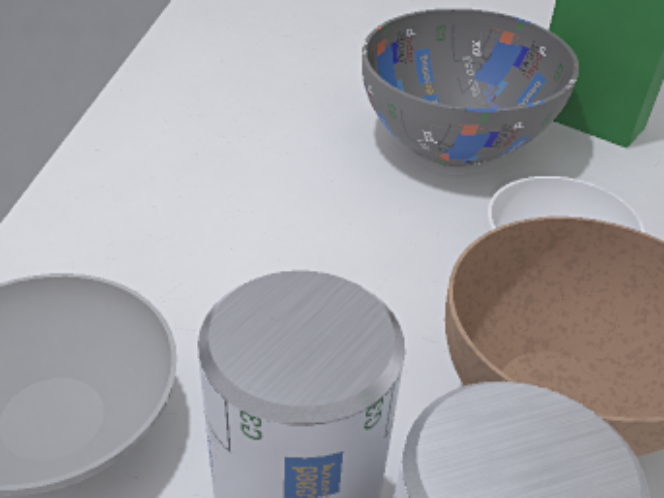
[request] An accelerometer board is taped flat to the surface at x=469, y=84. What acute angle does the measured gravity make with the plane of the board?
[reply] 41°
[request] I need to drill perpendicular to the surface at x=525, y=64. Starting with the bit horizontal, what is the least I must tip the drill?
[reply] 22°
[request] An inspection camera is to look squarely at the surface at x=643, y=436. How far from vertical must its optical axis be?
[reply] 85°
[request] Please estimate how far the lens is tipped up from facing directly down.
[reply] 50°
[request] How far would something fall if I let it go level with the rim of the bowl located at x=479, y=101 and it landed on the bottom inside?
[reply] 6.0 centimetres
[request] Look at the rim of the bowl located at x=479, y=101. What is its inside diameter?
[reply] 13.2 centimetres
